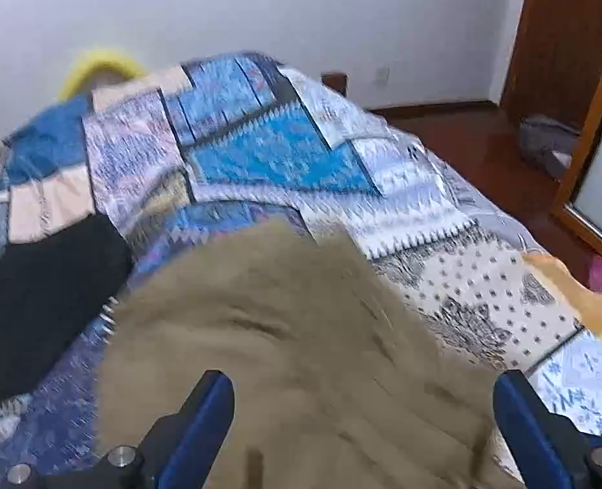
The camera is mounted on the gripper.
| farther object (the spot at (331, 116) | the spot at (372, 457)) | the spot at (331, 116) |
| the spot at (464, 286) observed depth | 400 mm |
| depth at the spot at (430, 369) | 230 mm |
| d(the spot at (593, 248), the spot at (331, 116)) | 1188 mm |
